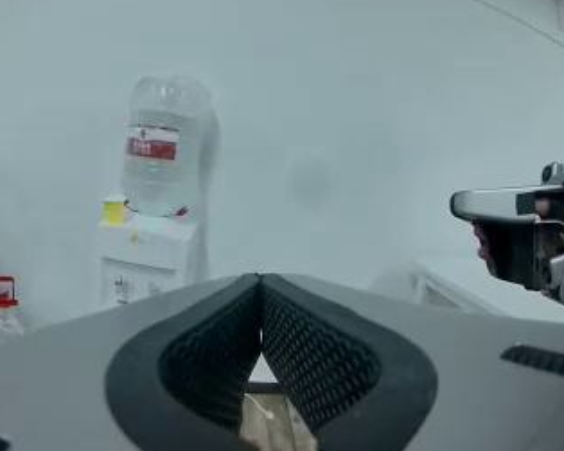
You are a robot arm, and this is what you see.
Prompt: Work out which of the spot at pixel [273, 24] and the spot at pixel [455, 159] is closer to the camera.
Response: The spot at pixel [273, 24].

Prompt: From the camera, how far is the spot at pixel [166, 200]?
Response: About 32.6in.

Prompt: Can you tell me which is farther away, the spot at pixel [151, 279] or the spot at pixel [264, 227]?
Response: The spot at pixel [264, 227].

Prompt: Distance of the spot at pixel [35, 196] from the lens?
Response: About 37.1in.

Prompt: The spot at pixel [424, 155] — depth?
Response: About 45.6in.

Prompt: Give an estimate of the distance between the spot at pixel [35, 196] and the spot at pixel [424, 155].
Response: About 70.1in.

Prompt: Between the spot at pixel [166, 200] and the spot at pixel [264, 227], how far is it?
Response: About 16.6in.

